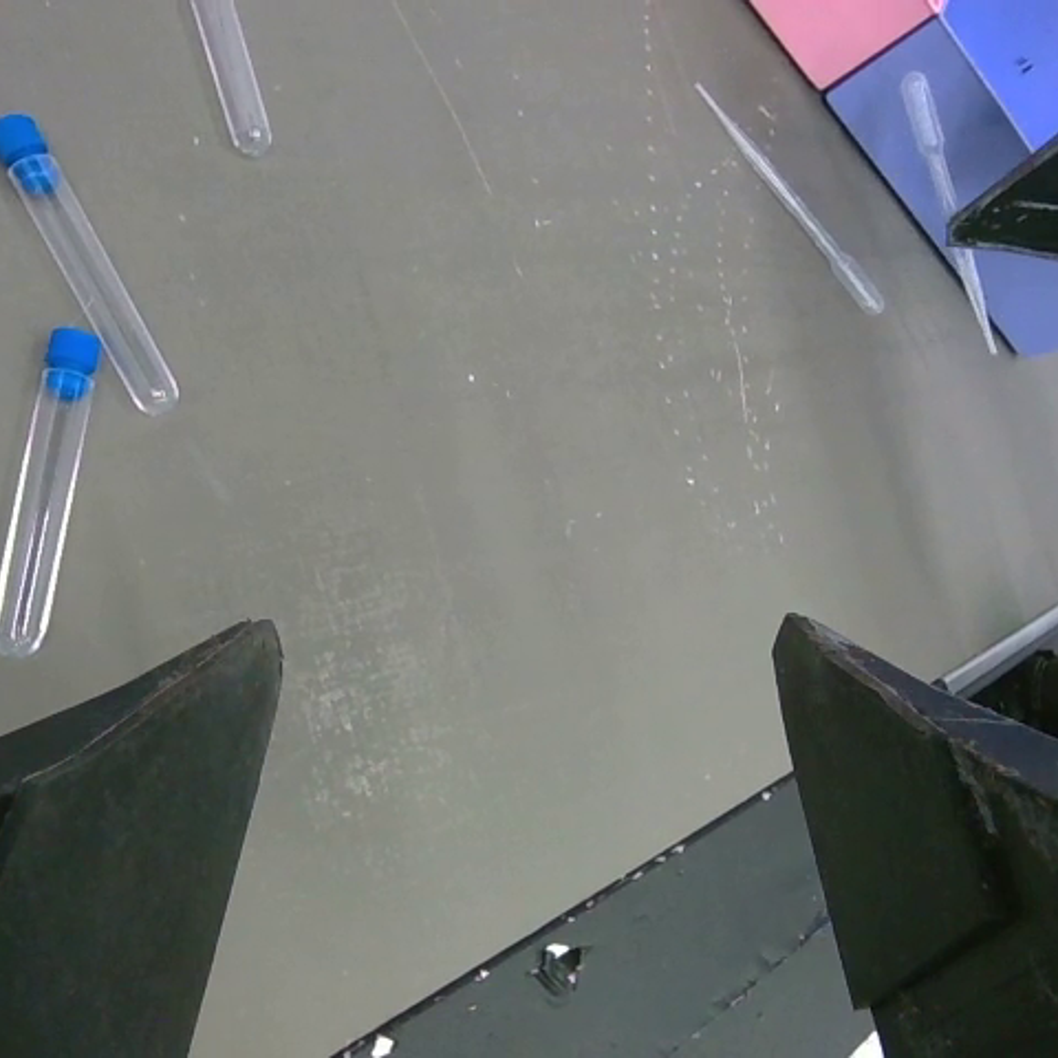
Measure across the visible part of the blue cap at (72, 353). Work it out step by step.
Physical span ≈ 2.0 cm
Edge pixels: (65, 400), (77, 328)
Span in pixels = √((77 − 65)² + (400 − 328)²) = 73 px
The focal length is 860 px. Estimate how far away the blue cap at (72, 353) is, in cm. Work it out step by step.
Depth = focal length × physical span / span in pixels = 860 × 2.0 / 73 = 23.6 cm
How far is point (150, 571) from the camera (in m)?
0.24
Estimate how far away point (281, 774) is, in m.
0.25
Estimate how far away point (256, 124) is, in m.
0.28
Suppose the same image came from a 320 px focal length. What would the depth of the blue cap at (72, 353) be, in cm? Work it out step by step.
Depth = focal length × physical span / span in pixels = 320 × 2.0 / 73 = 8.8 cm
